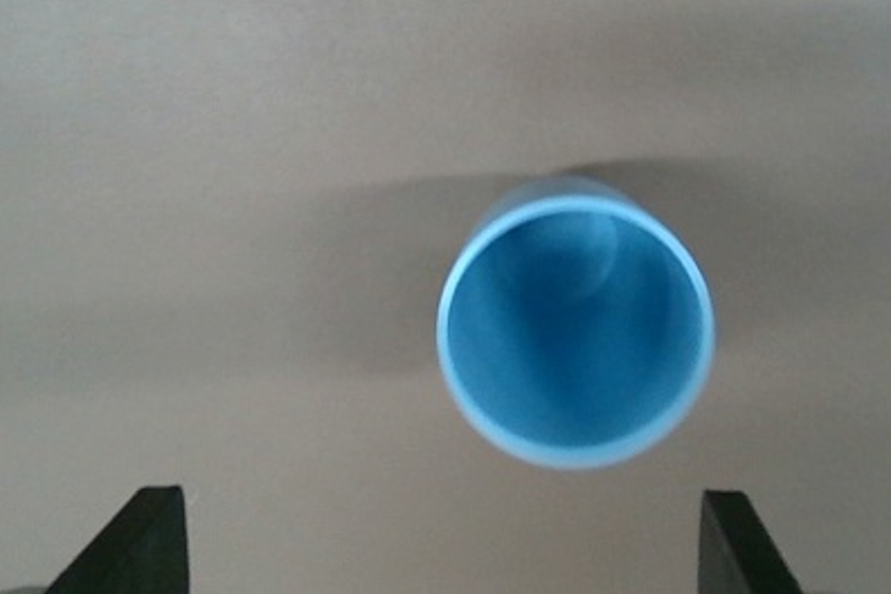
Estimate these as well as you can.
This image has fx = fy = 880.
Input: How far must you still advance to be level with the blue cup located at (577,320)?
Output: 6.9 inches
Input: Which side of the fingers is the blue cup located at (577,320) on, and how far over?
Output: 1.6 inches to the right
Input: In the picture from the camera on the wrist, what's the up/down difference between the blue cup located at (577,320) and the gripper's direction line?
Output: 0.2 inches up
